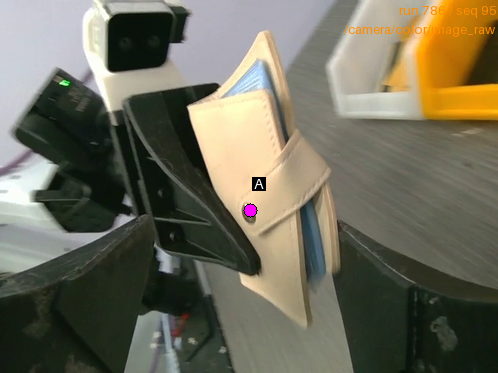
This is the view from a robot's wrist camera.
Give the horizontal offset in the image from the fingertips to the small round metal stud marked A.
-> Right: 0.5 cm.
